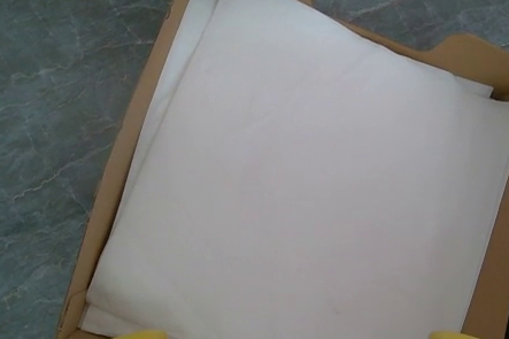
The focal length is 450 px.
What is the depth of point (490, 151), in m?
0.273
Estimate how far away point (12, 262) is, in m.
0.232
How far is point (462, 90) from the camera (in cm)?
28.7
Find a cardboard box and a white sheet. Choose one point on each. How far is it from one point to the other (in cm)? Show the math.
Cardboard box: at (469, 56), depth ≈ 26.8 cm
White sheet: at (302, 231), depth ≈ 24.7 cm
Offset in the image plane ≈ 14.2 cm
Depth offset = 26.8 − 24.7 = 2.1 cm
Distance = √(offset in the image plane² + depth offset²) = √(14.2² + 2.1²) = 14.4 cm
